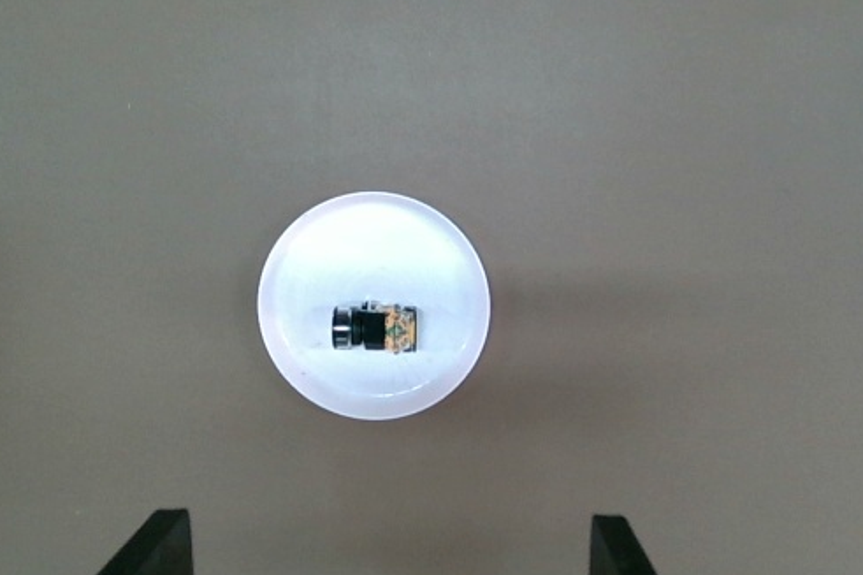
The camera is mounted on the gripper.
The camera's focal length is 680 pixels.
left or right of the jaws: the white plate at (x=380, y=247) left
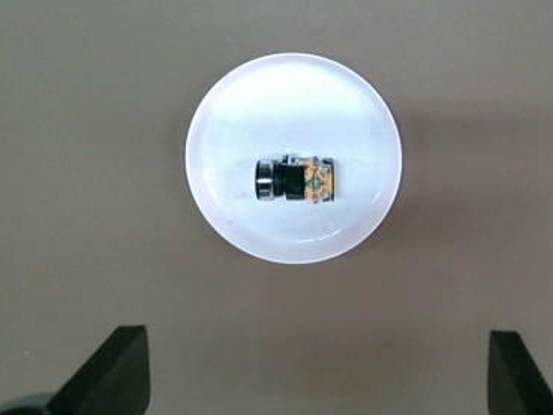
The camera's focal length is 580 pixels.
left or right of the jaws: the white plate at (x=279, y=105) left
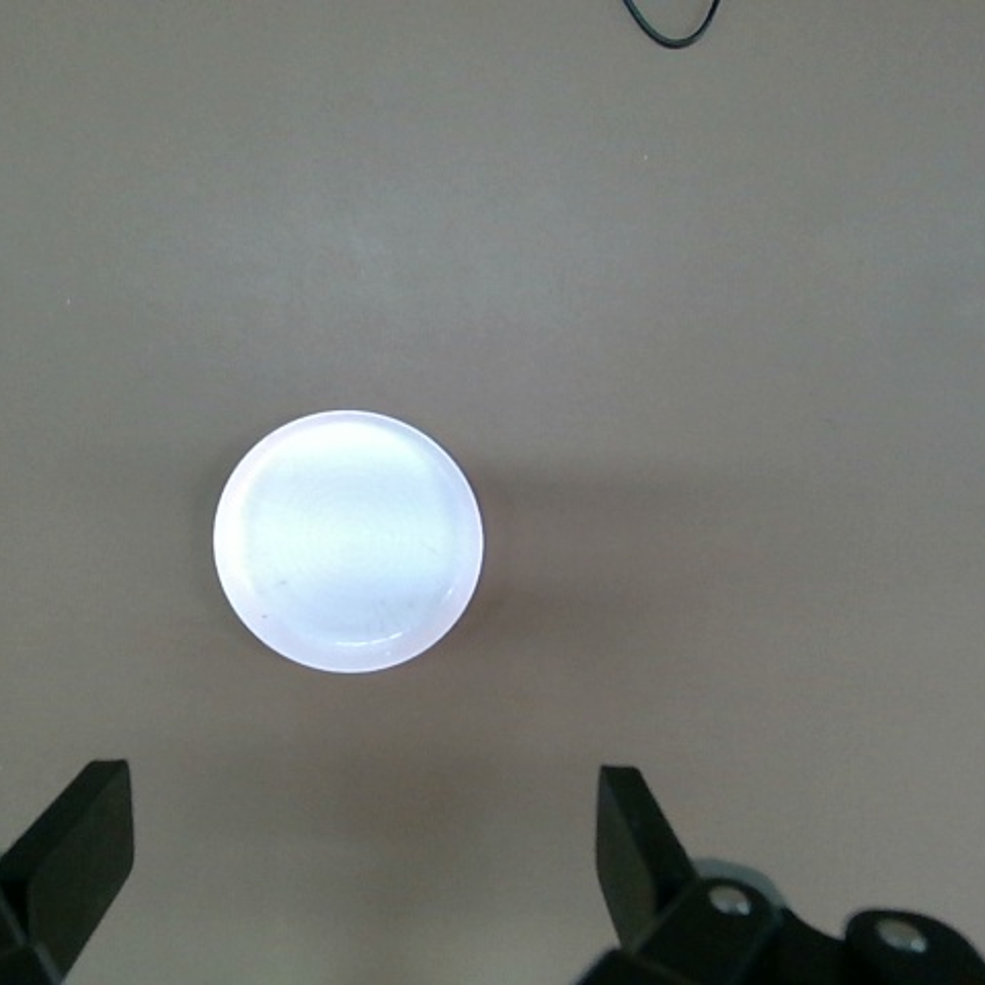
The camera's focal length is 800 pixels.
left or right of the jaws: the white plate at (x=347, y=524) left
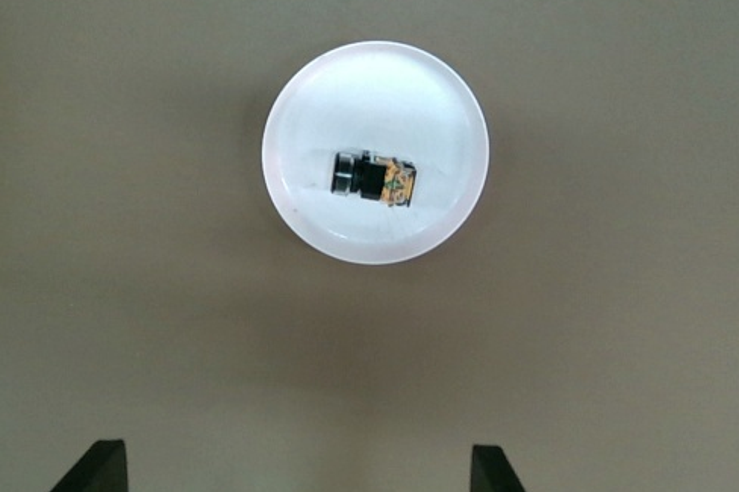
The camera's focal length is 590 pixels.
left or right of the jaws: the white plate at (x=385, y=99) right
